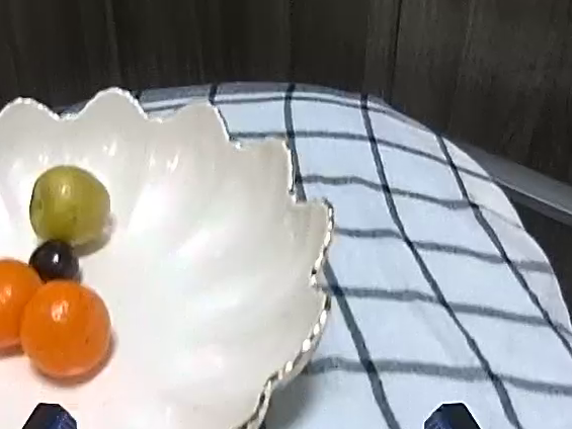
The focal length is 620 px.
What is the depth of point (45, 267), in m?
0.321
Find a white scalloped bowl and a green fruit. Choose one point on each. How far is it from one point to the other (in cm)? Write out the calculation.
White scalloped bowl: pixel (203, 273), depth ≈ 34.3 cm
Green fruit: pixel (69, 205), depth ≈ 33.4 cm
Difference across the image ≈ 8.3 cm
Depth difference = 34.3 - 33.4 = 0.9 cm
Straight-line distance = √(difference across the image² + depth difference²) = √(8.3² + 0.9²) = 8.3 cm
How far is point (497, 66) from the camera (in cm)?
47.4
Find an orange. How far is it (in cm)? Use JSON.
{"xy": [64, 324], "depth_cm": 27.1}
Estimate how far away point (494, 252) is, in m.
0.355
